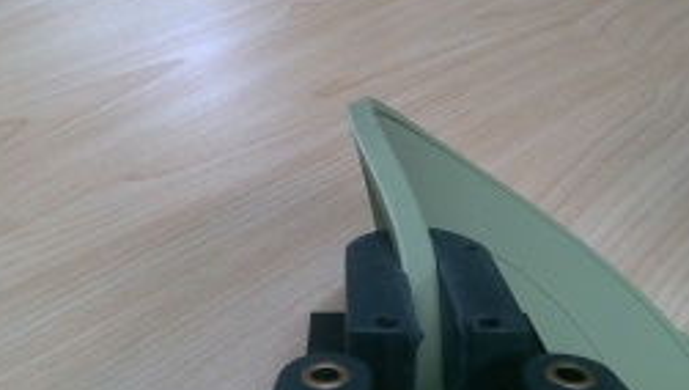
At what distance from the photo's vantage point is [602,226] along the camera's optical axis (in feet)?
0.79

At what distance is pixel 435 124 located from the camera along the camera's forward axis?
26.8 centimetres

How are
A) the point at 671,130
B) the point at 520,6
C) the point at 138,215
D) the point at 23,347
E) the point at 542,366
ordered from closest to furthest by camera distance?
the point at 542,366 < the point at 23,347 < the point at 138,215 < the point at 671,130 < the point at 520,6

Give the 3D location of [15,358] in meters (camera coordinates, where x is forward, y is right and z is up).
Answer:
(0.173, -0.098, -0.048)

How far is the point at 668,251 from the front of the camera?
0.23 metres

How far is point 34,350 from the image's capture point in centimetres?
17.5

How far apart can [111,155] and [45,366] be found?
3.50 inches

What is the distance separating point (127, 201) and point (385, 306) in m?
0.16

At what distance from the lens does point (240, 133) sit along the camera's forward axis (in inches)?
9.78

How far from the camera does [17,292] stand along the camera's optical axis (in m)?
0.19

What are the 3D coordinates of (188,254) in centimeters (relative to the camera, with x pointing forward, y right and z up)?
(20.5, -5.4, -2.1)

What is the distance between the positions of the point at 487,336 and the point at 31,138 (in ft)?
0.70

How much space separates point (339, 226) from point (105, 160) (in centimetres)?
9.3

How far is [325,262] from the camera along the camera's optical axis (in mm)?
211

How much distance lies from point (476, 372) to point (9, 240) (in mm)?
180

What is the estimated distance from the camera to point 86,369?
173 mm

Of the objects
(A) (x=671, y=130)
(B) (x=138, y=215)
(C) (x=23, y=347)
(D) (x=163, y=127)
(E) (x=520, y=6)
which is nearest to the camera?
(C) (x=23, y=347)

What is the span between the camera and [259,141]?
24.7cm

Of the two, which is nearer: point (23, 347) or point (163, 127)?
point (23, 347)

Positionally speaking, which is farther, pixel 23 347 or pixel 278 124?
pixel 278 124

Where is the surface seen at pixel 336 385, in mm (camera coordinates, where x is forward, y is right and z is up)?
(68, -1, -22)

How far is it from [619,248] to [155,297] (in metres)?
0.17

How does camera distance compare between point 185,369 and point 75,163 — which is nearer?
point 185,369
